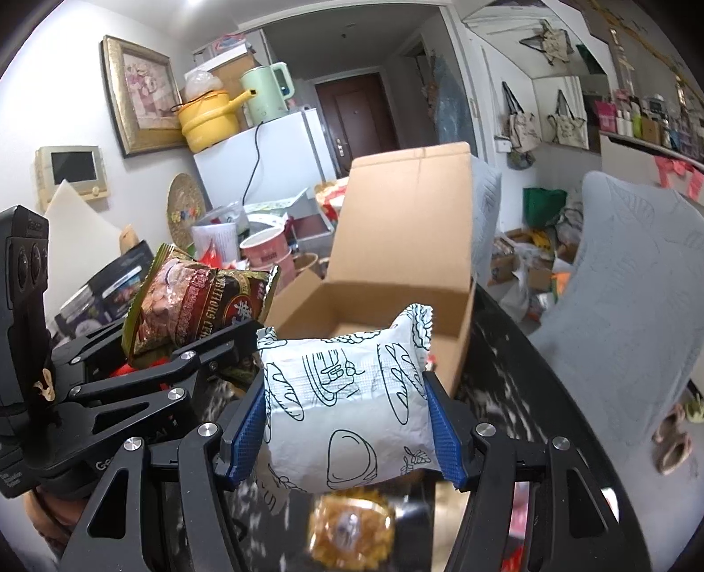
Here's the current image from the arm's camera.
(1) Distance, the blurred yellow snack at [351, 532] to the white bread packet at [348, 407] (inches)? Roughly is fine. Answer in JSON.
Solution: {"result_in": 8}
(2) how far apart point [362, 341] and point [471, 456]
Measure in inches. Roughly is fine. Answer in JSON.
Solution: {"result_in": 2}
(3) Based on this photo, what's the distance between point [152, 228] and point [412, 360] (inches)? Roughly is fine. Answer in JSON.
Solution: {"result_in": 35}
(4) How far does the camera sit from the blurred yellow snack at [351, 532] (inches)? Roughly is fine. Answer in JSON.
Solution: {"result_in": 7}
